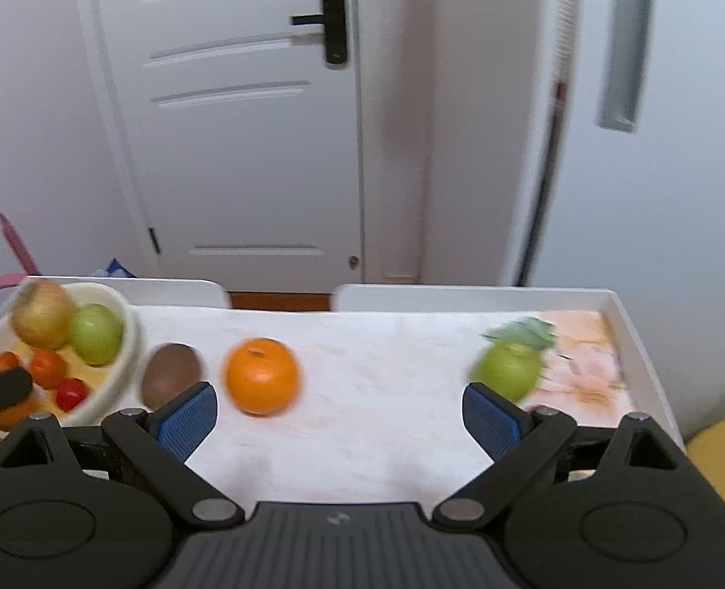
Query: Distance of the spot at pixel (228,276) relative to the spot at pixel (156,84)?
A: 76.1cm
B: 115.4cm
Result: A
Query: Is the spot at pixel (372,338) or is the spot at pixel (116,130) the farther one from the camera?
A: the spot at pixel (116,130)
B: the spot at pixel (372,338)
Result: A
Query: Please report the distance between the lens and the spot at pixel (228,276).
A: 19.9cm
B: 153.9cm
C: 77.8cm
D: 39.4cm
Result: B
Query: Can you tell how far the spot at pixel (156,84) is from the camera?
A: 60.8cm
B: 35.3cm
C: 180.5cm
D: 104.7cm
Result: D
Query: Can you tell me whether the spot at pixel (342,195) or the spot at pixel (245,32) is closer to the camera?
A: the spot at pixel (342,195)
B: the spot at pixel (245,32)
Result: B
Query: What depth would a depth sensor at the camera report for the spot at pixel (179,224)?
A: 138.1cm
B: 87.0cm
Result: A
